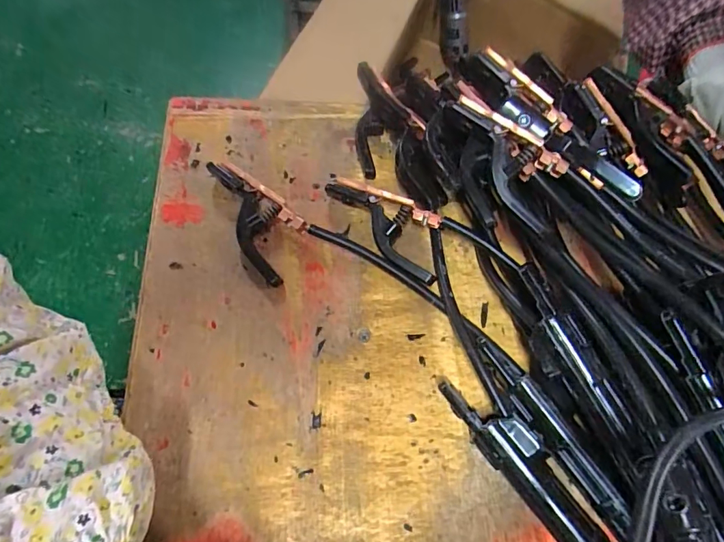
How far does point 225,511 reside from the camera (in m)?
0.307

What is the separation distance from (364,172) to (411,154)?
0.163ft

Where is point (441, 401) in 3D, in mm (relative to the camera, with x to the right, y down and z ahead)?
(60, 98, 340)

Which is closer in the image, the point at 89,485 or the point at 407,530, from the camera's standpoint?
the point at 89,485

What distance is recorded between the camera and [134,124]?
1.279 metres

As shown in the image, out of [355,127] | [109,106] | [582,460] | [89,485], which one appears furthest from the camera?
[109,106]

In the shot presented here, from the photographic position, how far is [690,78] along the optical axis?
436 millimetres

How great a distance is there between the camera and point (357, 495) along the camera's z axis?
0.315 meters

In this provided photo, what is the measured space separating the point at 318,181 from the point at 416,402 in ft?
0.668

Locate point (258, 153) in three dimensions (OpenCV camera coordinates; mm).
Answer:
(-92, -105, 410)

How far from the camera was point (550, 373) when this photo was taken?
0.310 meters

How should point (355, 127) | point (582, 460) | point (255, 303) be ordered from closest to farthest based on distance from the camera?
point (582, 460) < point (255, 303) < point (355, 127)

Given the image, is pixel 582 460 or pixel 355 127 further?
pixel 355 127

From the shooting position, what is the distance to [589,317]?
30.8 cm

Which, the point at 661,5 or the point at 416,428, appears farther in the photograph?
the point at 661,5

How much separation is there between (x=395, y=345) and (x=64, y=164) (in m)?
1.214

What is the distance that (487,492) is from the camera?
318 millimetres

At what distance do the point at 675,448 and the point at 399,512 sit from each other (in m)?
0.176

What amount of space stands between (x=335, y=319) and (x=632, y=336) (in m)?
0.212

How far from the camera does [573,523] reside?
0.287 metres

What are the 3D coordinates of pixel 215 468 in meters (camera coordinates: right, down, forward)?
(-0.100, 0.136, 0.316)

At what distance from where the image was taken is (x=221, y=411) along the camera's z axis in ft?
1.086

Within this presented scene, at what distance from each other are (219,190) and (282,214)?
2.69 inches
